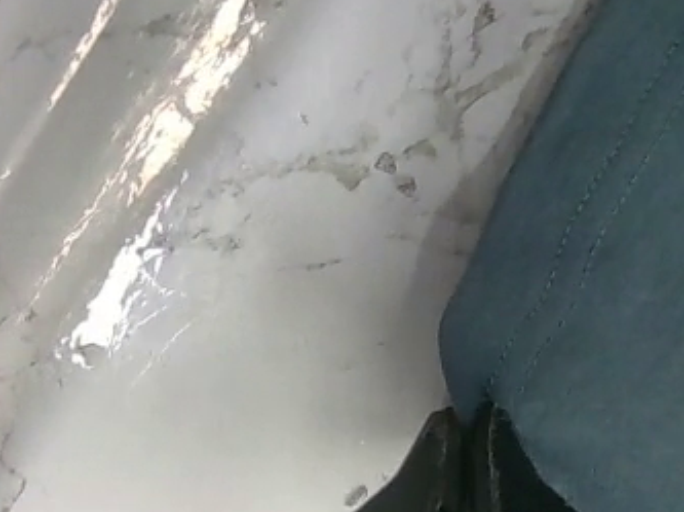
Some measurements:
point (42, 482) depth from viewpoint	15.5 centimeters
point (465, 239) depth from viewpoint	14.1 centimeters
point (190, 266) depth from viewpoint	14.3 centimeters
